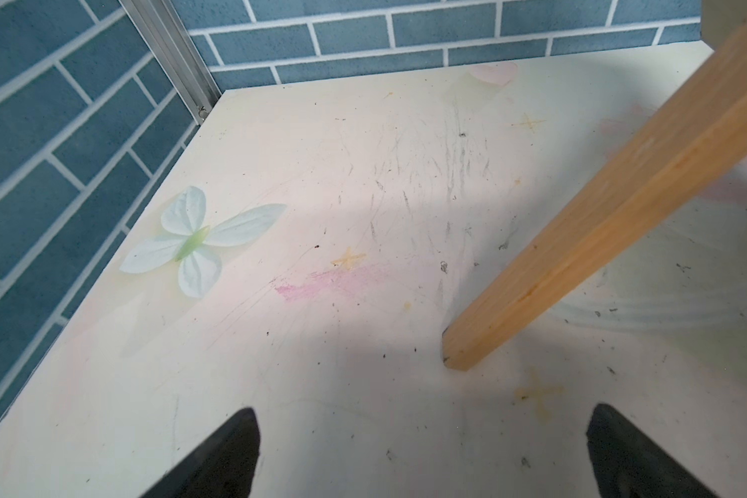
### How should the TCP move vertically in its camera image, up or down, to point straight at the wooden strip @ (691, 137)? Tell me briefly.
Up, in the camera frame.

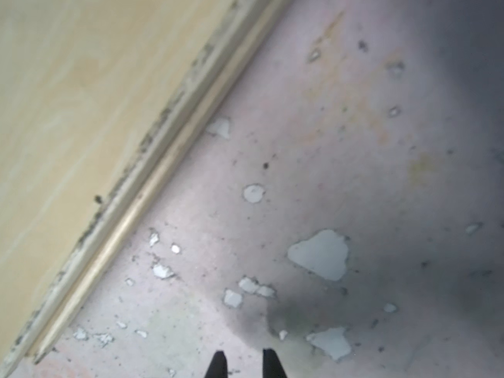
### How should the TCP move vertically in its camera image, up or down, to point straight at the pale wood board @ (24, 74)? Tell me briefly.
Up, in the camera frame.

